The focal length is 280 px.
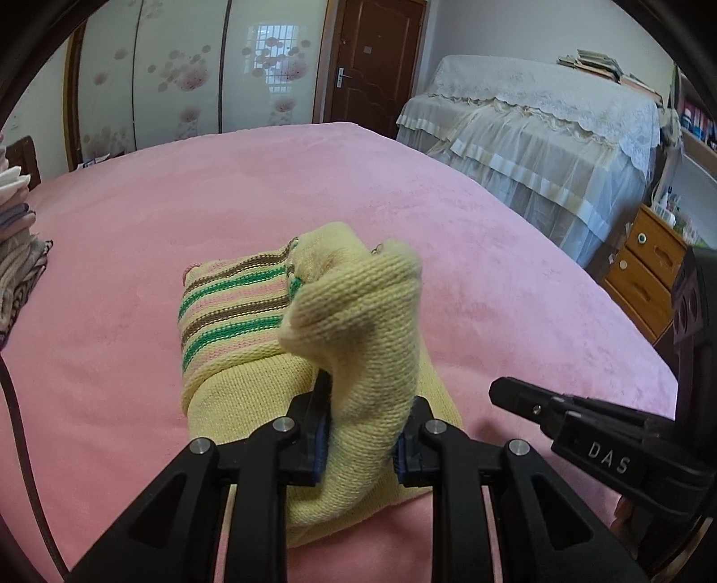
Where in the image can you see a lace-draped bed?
(538, 130)

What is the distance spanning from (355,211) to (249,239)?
0.163 m

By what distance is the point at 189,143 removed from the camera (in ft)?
2.948

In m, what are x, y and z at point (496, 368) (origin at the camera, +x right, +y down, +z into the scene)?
(0.120, 0.055, 0.213)

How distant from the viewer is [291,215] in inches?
14.48

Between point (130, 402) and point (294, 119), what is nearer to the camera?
point (130, 402)

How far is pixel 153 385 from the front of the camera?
0.161 meters

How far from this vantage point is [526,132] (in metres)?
0.833

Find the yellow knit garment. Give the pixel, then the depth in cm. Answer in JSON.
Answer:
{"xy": [251, 386], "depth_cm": 11.7}

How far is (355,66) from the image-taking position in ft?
6.302

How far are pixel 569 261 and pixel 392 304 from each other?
0.509m

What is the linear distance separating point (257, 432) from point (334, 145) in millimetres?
887

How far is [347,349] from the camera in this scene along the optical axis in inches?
2.91

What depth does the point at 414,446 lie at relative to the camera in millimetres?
73

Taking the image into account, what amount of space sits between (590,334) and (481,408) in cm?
21.5

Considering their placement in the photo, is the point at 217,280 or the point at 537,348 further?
the point at 537,348

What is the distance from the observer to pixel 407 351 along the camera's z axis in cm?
7.3

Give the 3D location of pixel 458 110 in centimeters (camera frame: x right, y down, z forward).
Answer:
(55.1, -105.7, 116.2)

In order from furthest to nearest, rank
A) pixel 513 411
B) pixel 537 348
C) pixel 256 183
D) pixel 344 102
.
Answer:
pixel 344 102 → pixel 256 183 → pixel 537 348 → pixel 513 411
